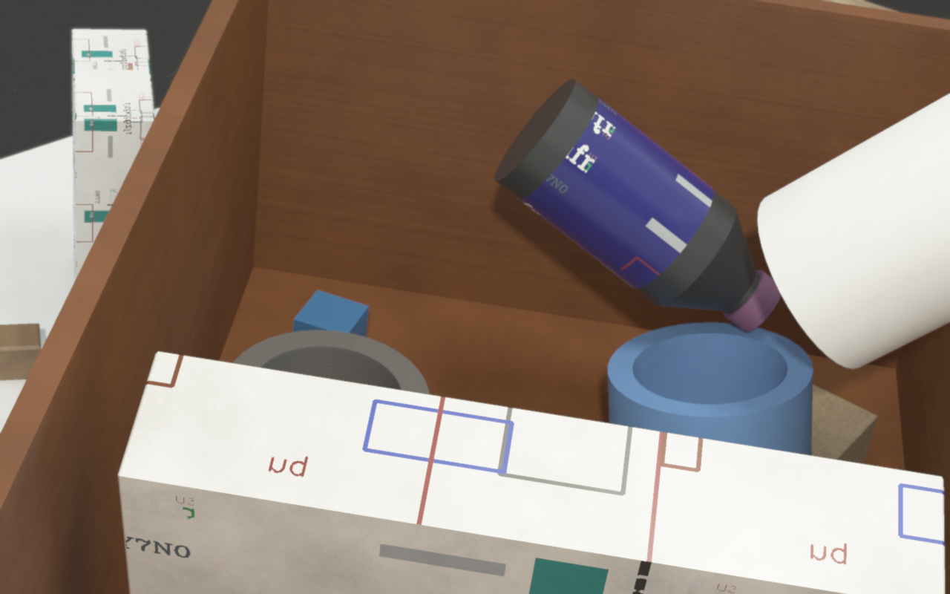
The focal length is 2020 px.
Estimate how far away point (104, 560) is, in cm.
86.7
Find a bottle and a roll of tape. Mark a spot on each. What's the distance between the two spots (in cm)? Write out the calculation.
Bottle: pixel (635, 209), depth ≈ 97.7 cm
Roll of tape: pixel (713, 379), depth ≈ 104.0 cm
Gap in the image plane ≈ 9.6 cm
Depth gap = 104.0 − 97.7 = 6.3 cm
Distance = √(gap in the image plane² + depth gap²) = √(9.6² + 6.3²) = 11.5 cm
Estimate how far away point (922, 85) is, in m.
1.06
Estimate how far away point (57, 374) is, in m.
0.73
